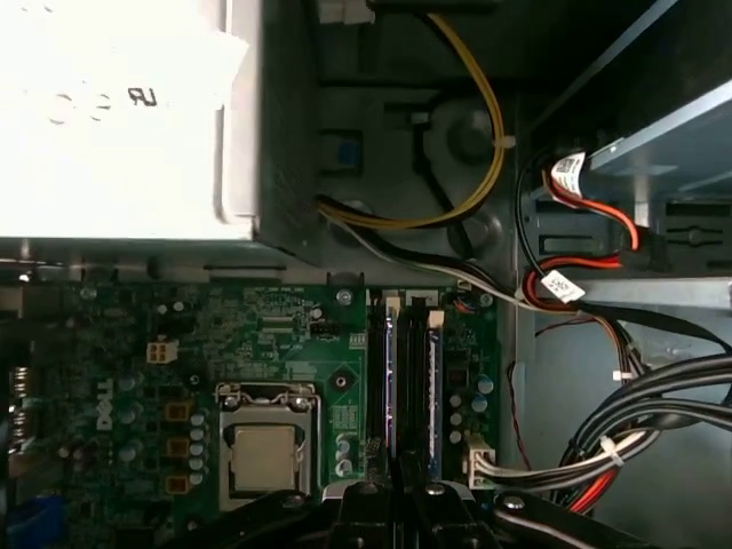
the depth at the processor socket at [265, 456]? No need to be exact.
Around 23 cm

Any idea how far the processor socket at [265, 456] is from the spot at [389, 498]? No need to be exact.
Around 14 cm

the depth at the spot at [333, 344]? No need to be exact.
Around 23 cm

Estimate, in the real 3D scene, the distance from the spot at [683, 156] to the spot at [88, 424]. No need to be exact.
Around 29 cm

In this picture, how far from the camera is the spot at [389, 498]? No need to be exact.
Around 10 cm

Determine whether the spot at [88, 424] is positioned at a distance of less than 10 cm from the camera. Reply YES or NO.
NO

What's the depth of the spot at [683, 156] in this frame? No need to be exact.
Around 16 cm

